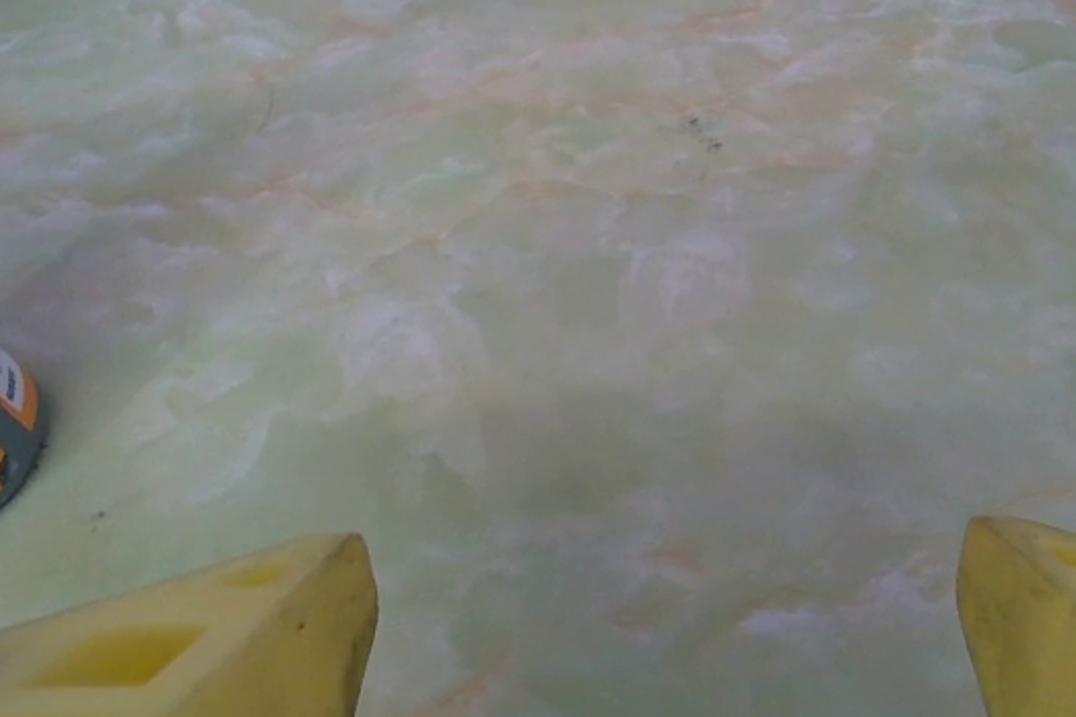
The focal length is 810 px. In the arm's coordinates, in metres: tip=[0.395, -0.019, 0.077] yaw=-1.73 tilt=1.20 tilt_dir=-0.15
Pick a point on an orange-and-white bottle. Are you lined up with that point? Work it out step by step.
Orange-and-white bottle: pixel (3, 431)
Where the gripper would land if lowered vertically: (674, 715)
Gap right in the picture ≈ -0.138 m
Gap up in the picture ≈ 0.051 m
Picture right, in the arm's axes = (cos(yaw), sin(yaw)) = (cos(-1.73), sin(-1.73)) = (-0.159, -0.987)
Picture up, in the arm's axes = (-sin(yaw), cos(yaw)) = (0.987, -0.159)
Move = gap right × picture right + gap up × picture up = -0.138 × (-0.159, -0.987) + 0.051 × (0.987, -0.159) = (0.072, 0.128) m
Target = tip + move = (0.395, -0.019) + (0.072, 0.128) = (0.467, 0.109) m
Length of the move = √(0.072² + 0.128²) = 0.147 m
Lined up (within 0.02 m)? 0.147 ≥ 0.02, so no
